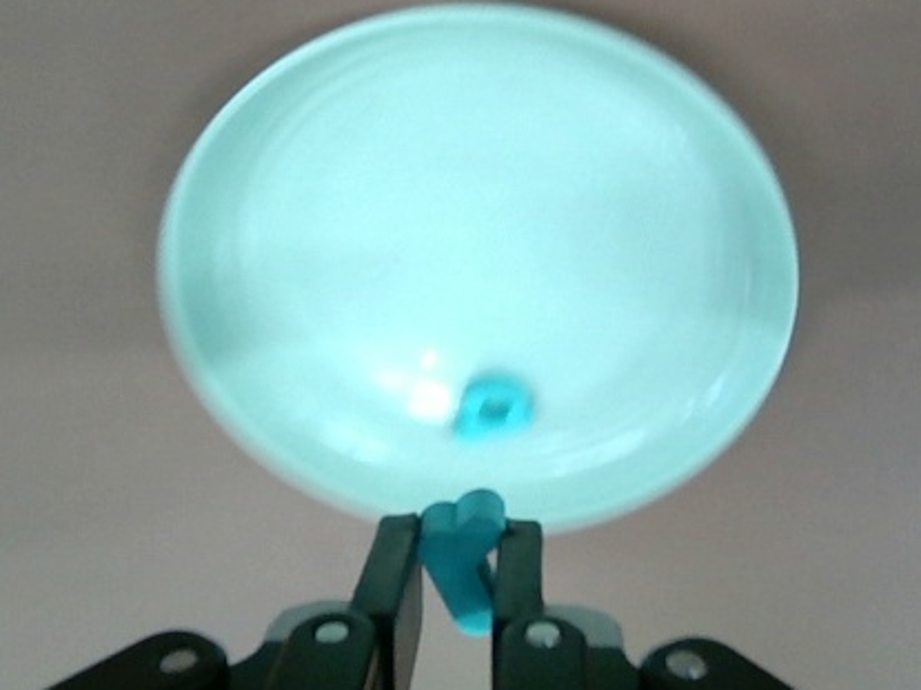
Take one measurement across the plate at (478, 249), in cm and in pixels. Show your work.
Actual span ≈ 19.4 cm
Edge pixels: (161, 239), (794, 286)
Span in the image = √((794 − 161)² + (286 − 239)²) = 635 px
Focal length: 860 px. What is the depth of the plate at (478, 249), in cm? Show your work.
Distance = focal length × actual span / span in the image = 860 × 19.4 / 635 = 26.3 cm
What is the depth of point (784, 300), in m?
0.27
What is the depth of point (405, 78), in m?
0.25
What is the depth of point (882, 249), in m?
0.28
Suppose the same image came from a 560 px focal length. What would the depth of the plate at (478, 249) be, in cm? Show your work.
Distance = focal length × actual span / span in the image = 560 × 19.4 / 635 = 17.1 cm
